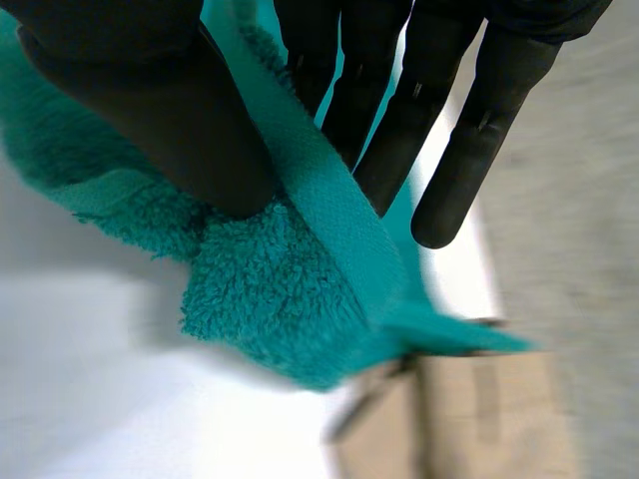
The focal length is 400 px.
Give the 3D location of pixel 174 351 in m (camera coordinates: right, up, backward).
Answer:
(-0.055, -0.045, -0.151)

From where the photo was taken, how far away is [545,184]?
54.6 centimetres

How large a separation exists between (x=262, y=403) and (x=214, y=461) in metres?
0.032

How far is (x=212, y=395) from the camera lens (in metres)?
0.160

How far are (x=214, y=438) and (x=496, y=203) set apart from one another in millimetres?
545

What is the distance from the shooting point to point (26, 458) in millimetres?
109

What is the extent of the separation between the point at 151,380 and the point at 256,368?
0.051 m

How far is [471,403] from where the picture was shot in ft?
0.810

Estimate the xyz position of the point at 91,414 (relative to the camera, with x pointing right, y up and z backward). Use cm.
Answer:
(-7.1, -5.7, -12.4)

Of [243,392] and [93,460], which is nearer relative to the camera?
[93,460]

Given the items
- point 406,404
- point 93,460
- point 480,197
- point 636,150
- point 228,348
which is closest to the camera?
point 93,460

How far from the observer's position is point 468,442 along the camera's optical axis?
9.38 inches

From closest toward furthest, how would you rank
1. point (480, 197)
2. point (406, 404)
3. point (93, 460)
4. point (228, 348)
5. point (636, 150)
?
1. point (93, 460)
2. point (228, 348)
3. point (406, 404)
4. point (636, 150)
5. point (480, 197)

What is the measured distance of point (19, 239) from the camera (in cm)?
11.9

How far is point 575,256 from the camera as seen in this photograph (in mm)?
532

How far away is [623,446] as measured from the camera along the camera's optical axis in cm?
51.9

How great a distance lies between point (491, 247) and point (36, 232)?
590mm

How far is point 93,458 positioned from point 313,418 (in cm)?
10.9

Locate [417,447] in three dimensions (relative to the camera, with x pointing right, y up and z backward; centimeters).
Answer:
(6.3, -13.1, -24.1)

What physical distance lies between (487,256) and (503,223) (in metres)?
0.056

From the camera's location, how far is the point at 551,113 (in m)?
0.535

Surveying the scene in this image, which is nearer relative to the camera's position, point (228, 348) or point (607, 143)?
point (228, 348)

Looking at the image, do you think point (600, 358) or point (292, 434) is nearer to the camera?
point (292, 434)
